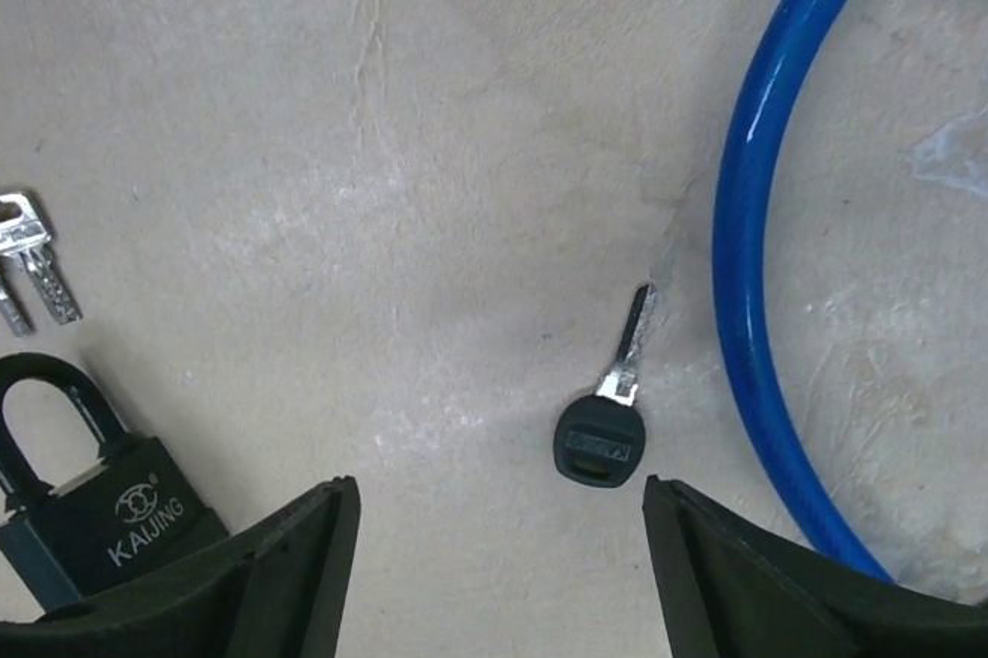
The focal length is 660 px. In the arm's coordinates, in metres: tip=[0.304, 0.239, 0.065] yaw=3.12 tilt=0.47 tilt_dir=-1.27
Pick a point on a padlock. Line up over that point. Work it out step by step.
Padlock: at (98, 530)
Spot straight below the gripper: (533, 394)
Error right in the picture ~ -0.119 m
Error up in the picture ~ -0.032 m
Picture right, in the arm's axes = (cos(yaw), sin(yaw)) = (cos(3.12), sin(3.12)) = (-1.000, 0.022)
Picture up, in the arm's axes = (-sin(yaw), cos(yaw)) = (-0.022, -1.000)
Move = error right * picture right + error up * picture up = -0.119 * (-1.000, 0.022) + (-0.032) * (-0.022, -1.000) = (0.120, 0.029) m
Target = tip + move = (0.304, 0.239) + (0.120, 0.029) = (0.424, 0.268) m
Distance to move = sqrt(0.120**2 + 0.029**2) = 0.123 m
Lined up before moving (within 0.02 m)? 0.123 >= 0.02, so no
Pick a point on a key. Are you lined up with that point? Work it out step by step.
Key: at (600, 435)
Spot straight below the gripper: (533, 394)
Error right in the picture ~ 0.020 m
Error up in the picture ~ -0.010 m
Picture right, in the arm's axes = (cos(yaw), sin(yaw)) = (cos(3.12), sin(3.12)) = (-1.000, 0.022)
Picture up, in the arm's axes = (-sin(yaw), cos(yaw)) = (-0.022, -1.000)
Move = error right * picture right + error up * picture up = 0.020 * (-1.000, 0.022) + (-0.010) * (-0.022, -1.000) = (-0.020, 0.010) m
Target = tip + move = (0.304, 0.239) + (-0.020, 0.010) = (0.284, 0.249) m
Distance to move = sqrt((-0.020)**2 + 0.010**2) = 0.022 m
Lined up (within 0.02 m)? 0.022 >= 0.02, so no
